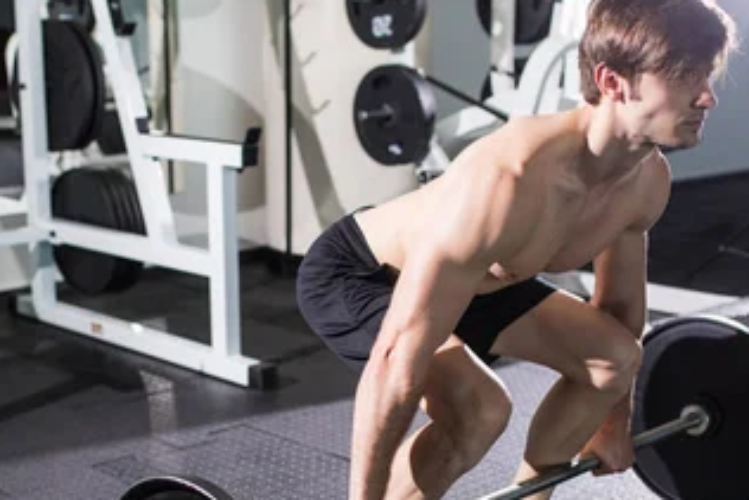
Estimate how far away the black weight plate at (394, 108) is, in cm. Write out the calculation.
Edges: (394, 63), (394, 166)
Real size ≈ 34.9 cm
Apparent size = 166 − 63 = 103 px
Focal length ≈ 1250 px
Distance from the camera = focal length × real size / apparent size = 1250 × 34.9 / 103 = 423.5 cm
